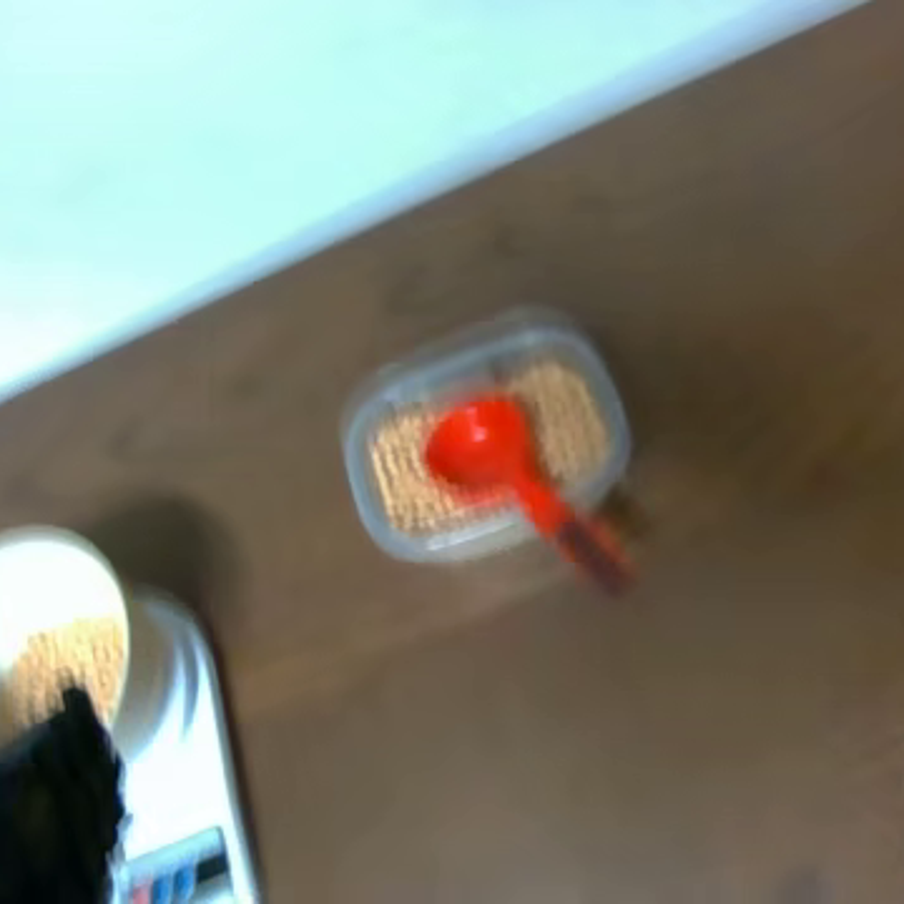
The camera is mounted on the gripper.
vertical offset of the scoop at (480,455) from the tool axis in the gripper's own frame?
Move 13.3 centimetres down.
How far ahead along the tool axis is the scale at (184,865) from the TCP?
About 24.1 centimetres along the axis.
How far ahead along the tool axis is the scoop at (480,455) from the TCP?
About 36.5 centimetres along the axis.
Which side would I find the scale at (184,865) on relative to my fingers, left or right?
Left, as far as I can tell.
